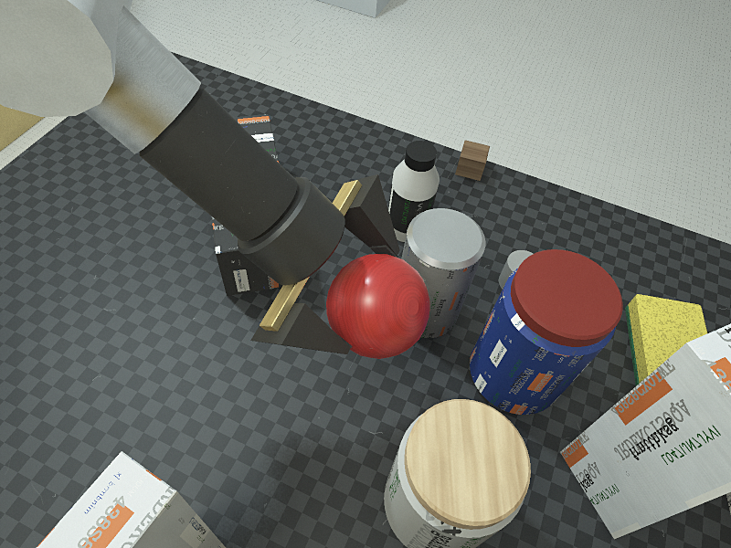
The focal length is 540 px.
Between the jar seen at x=545, y=330 and point x=222, y=270, the distance is 29.2 centimeters.
Along the camera's viewing axis, the can seen at x=444, y=262 is 42.9 centimeters out.
The picture puts point x=422, y=432 at a depth of 34.8 centimeters.
